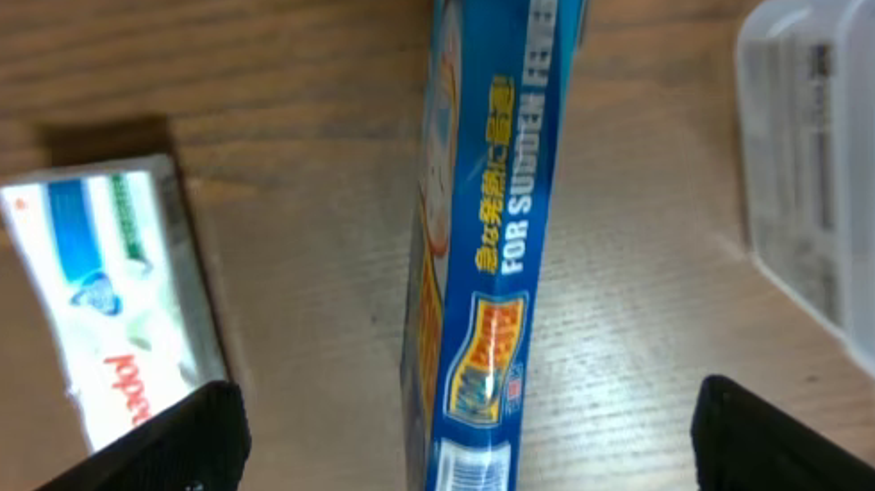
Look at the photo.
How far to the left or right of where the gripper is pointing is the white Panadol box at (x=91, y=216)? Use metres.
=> 0.124 m to the left
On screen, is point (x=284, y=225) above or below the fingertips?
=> above
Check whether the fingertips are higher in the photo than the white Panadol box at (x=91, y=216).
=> no
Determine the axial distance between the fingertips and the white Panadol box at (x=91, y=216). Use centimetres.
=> 10.4 cm
